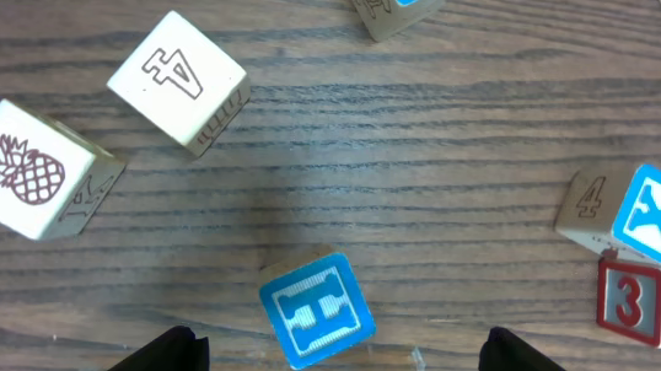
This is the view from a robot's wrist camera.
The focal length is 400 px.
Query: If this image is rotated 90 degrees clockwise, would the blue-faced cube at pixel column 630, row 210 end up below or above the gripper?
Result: below
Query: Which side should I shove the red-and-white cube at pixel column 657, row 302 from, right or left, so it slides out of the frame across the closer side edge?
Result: left
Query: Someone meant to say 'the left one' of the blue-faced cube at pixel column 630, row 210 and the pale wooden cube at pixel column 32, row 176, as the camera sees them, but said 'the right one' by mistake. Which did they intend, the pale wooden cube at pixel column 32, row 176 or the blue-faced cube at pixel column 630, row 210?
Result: the pale wooden cube
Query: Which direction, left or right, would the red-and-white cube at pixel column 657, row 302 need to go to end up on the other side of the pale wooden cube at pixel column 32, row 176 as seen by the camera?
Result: left
